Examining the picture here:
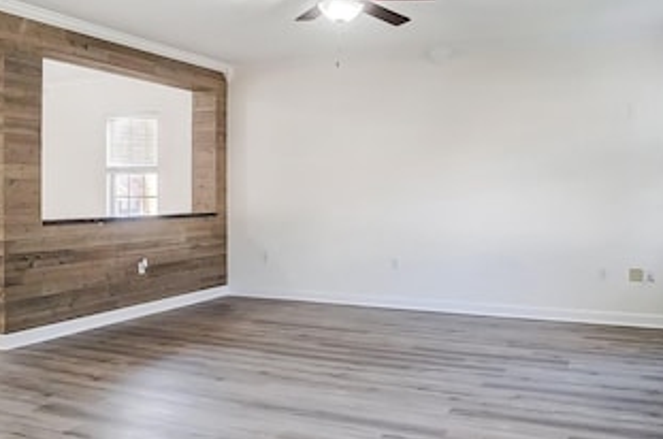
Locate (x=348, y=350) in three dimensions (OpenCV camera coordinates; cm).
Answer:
(17, 104, 470)

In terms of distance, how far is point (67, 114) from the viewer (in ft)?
28.0

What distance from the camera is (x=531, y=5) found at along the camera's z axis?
14.3 ft

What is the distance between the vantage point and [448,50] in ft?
18.9

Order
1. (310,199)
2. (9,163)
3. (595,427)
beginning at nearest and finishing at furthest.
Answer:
(595,427), (9,163), (310,199)

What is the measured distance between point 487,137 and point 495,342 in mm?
2116

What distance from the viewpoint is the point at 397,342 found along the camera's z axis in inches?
193

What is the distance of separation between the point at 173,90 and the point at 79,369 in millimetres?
4378

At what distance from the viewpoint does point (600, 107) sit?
206 inches

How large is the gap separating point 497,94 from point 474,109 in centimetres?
28

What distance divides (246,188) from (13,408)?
3.83 m

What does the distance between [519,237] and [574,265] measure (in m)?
0.59

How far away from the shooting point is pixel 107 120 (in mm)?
8297

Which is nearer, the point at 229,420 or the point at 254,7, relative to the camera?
the point at 229,420

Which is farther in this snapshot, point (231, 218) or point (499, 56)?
point (231, 218)

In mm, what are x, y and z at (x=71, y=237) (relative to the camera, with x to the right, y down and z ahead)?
(-2258, 143, 5467)

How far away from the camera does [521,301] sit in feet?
18.6

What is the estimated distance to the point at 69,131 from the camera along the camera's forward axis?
8543 millimetres

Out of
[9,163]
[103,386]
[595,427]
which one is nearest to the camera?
[595,427]

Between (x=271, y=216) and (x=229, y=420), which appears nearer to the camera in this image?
(x=229, y=420)

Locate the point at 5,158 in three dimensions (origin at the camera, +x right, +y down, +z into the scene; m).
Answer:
(-2.53, -0.50, 4.91)

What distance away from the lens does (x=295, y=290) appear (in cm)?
689

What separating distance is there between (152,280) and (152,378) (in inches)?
88.8
